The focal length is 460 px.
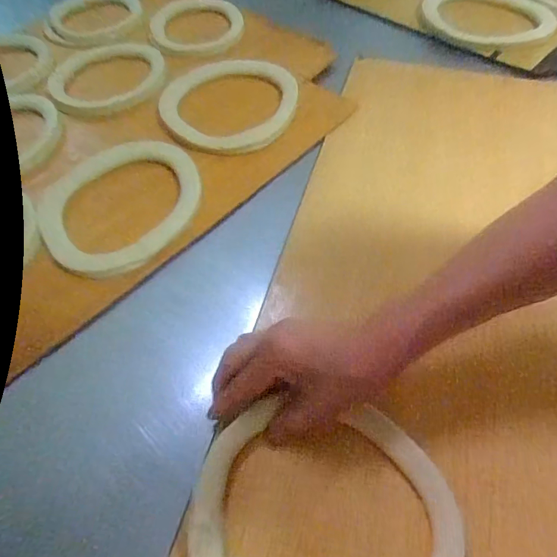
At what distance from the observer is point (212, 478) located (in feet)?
1.08

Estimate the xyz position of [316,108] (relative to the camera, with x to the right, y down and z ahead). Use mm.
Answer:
(48, -215, 577)

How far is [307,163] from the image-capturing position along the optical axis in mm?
519

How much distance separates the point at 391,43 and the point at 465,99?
149mm

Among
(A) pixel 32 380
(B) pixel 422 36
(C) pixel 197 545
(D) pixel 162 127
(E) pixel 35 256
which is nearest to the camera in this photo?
(C) pixel 197 545

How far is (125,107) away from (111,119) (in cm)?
2.5

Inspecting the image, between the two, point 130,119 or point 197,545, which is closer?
point 197,545

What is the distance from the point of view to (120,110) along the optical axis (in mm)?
593

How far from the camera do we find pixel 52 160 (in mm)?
557

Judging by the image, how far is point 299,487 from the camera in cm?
33.1

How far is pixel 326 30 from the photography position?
70.1 cm

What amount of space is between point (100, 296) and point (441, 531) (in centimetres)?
33.8

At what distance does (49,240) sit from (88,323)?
0.11m

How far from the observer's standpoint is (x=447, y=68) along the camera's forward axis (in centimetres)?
63.4

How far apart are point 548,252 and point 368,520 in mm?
219

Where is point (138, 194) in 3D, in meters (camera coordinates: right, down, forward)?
(-0.152, -0.091, 0.496)

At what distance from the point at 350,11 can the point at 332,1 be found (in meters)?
0.05

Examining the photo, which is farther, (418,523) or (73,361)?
(73,361)

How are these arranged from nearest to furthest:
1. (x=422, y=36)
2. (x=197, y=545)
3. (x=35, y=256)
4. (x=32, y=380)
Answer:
(x=197, y=545)
(x=32, y=380)
(x=35, y=256)
(x=422, y=36)

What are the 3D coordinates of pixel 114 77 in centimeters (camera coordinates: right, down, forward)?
(-24.2, -29.7, 67.3)

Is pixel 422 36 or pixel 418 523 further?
pixel 422 36

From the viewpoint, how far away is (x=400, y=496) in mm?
322

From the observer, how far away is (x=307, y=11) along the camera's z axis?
2.471 ft
